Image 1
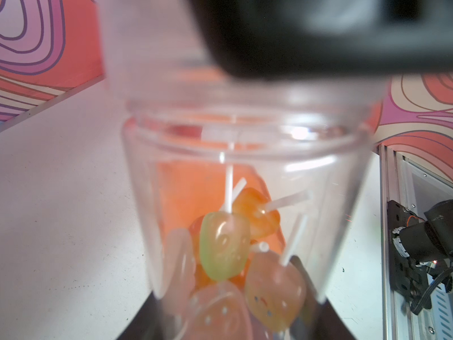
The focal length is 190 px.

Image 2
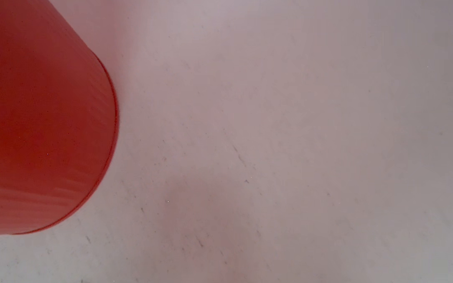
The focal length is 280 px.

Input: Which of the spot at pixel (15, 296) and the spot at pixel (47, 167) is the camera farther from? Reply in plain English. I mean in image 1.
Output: Of the spot at pixel (15, 296) and the spot at pixel (47, 167), the one farther from the camera is the spot at pixel (47, 167).
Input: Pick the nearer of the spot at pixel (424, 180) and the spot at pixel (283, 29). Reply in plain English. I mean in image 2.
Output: Of the spot at pixel (424, 180) and the spot at pixel (283, 29), the lower depth value goes to the spot at pixel (424, 180).
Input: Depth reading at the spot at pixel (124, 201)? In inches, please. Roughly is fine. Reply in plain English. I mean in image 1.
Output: Relative to the camera, the spot at pixel (124, 201) sits at a depth of 12 in.
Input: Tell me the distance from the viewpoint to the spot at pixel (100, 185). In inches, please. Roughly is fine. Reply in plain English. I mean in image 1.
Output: By my estimate, the spot at pixel (100, 185) is 12 in from the camera.
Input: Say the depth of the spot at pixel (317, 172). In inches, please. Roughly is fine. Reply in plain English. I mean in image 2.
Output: Seen from the camera, the spot at pixel (317, 172) lies at a depth of 5 in.
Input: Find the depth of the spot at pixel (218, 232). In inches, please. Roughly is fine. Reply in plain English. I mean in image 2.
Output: The spot at pixel (218, 232) has a depth from the camera of 5 in.
